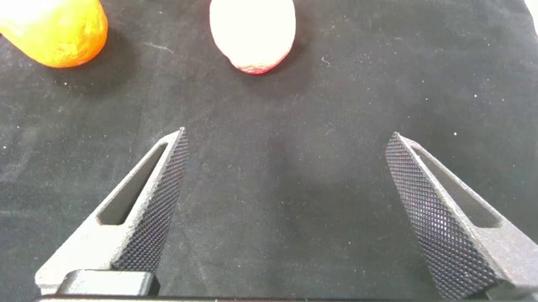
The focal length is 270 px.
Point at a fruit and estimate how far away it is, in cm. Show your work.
Location: (253, 23)
Opposite edges: (213, 36), (294, 36)
Size in pixels = 294 - 213 = 81 px
Real size ≈ 6.4 cm
Depth = focal length * real size / size in pixels = 270 * 6.4 / 81 = 21.3 cm
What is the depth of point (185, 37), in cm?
25.6
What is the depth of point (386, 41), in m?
0.257
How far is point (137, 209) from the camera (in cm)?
8.5
